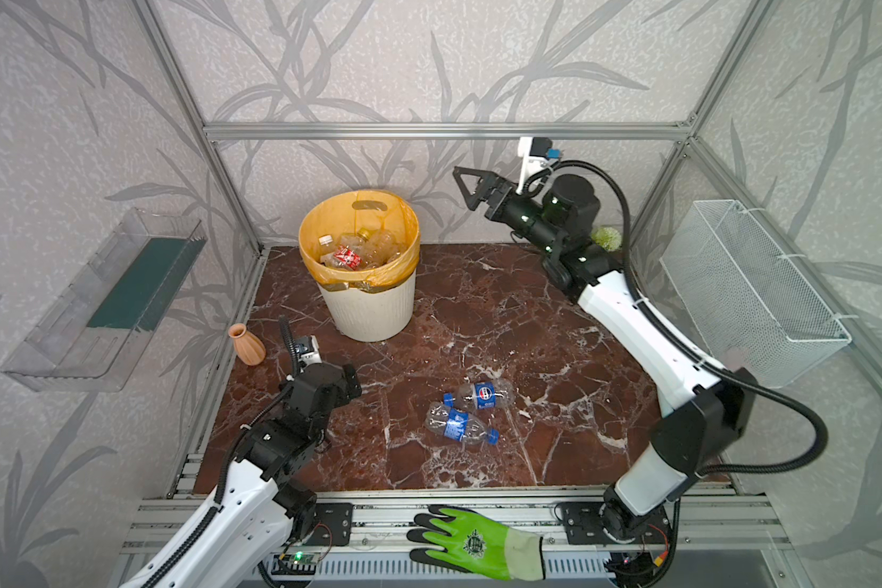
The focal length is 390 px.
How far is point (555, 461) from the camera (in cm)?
83.2
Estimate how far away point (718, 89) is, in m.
0.871
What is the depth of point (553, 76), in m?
0.884
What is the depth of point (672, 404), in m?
0.472
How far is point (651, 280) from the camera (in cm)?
117.1
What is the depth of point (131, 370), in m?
0.603
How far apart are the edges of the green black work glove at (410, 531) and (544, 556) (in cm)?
24.6
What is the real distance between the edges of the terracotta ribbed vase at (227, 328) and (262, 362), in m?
0.114
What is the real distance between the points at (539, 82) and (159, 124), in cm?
84.1
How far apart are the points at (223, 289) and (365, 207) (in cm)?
49.2
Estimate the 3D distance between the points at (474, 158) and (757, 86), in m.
0.606
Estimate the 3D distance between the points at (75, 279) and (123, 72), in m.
0.404
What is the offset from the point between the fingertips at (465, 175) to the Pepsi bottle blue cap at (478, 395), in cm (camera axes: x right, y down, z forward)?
4.7, 43.5, 18.6
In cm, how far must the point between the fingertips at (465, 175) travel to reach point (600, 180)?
21.7
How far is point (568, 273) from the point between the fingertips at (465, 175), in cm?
24.9
